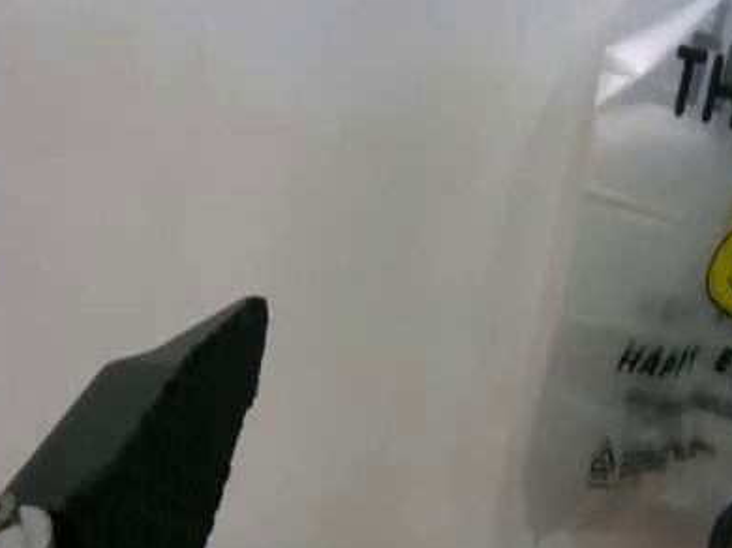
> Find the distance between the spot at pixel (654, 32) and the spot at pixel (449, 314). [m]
0.193 metres.
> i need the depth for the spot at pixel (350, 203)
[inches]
16.7 inches.
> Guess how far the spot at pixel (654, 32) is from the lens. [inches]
13.9 inches.
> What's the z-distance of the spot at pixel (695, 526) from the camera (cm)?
46.7 centimetres.
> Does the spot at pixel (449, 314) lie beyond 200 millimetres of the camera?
Yes.
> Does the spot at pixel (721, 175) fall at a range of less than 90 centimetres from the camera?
Yes.
